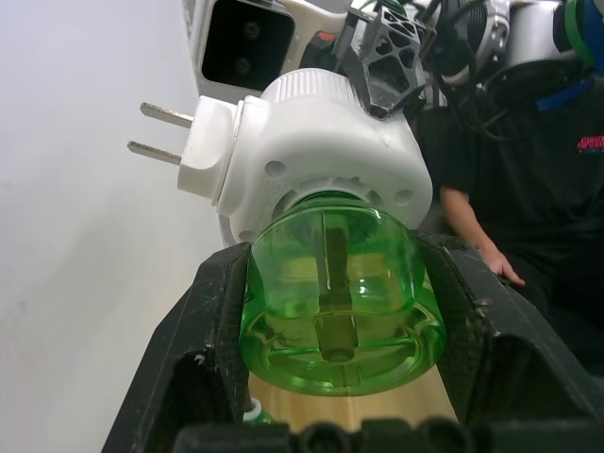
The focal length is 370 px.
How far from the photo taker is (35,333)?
0.259 metres

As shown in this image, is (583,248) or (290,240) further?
(583,248)

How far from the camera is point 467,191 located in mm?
956

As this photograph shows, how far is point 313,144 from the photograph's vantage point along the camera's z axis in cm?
9.6

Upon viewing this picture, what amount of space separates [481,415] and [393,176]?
0.062m

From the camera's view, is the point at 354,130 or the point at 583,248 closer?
the point at 354,130

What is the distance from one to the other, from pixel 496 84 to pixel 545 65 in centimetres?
3.2

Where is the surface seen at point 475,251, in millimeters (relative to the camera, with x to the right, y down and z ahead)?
(38, 6, 81)

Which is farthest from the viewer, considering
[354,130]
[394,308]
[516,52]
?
[516,52]

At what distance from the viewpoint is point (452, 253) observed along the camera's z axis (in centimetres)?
8.0

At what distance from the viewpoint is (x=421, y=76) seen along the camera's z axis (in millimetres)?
116

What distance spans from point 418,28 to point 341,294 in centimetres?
10.9

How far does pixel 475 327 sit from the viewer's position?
0.065 meters

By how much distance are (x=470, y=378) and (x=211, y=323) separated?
4.8cm

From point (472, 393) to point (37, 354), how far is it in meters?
0.295

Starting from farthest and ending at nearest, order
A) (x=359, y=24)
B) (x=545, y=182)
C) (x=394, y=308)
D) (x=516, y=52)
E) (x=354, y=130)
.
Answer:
1. (x=545, y=182)
2. (x=516, y=52)
3. (x=359, y=24)
4. (x=354, y=130)
5. (x=394, y=308)

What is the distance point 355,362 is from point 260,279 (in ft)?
0.101

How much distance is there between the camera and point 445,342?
3.05 inches

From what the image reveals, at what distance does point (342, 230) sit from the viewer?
0.085 meters

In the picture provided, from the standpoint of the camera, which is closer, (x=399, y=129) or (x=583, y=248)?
(x=399, y=129)

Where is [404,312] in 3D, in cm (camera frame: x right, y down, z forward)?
(2.1, 1.8, 7.5)

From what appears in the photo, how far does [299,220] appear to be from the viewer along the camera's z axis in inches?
3.45

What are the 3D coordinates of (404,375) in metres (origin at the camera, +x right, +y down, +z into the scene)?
(0.024, 0.035, 0.088)
